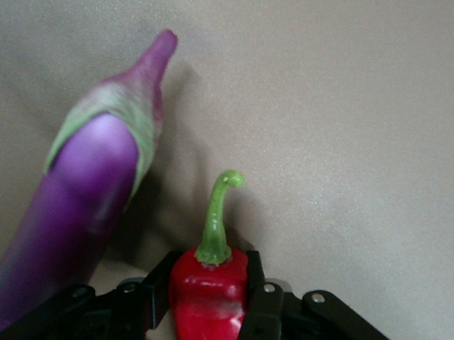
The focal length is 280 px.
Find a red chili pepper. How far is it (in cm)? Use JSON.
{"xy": [208, 276], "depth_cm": 12.3}
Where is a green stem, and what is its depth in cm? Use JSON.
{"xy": [213, 251], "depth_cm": 13.0}
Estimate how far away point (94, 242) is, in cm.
11.2
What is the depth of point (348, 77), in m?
0.137
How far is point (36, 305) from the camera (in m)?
0.106
